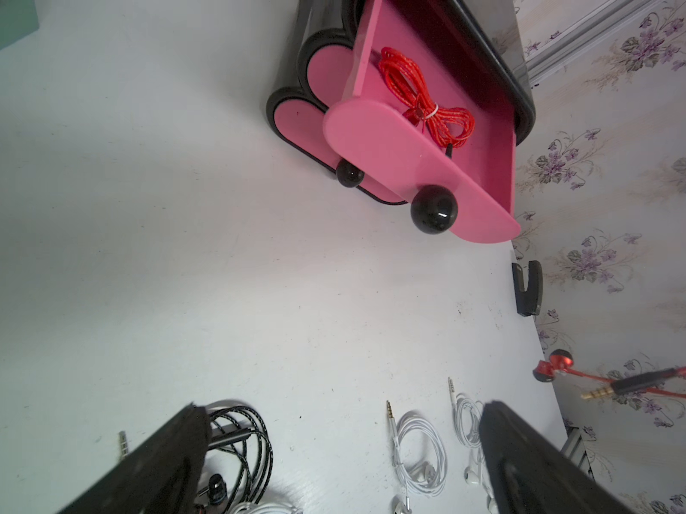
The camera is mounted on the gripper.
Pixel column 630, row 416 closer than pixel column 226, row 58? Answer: No
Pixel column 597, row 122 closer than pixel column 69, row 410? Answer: No
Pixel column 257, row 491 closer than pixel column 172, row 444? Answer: No
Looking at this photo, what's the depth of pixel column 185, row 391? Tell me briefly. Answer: About 19.9 centimeters from the camera.
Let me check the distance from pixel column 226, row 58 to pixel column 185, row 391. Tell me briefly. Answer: approx 28.3 centimeters
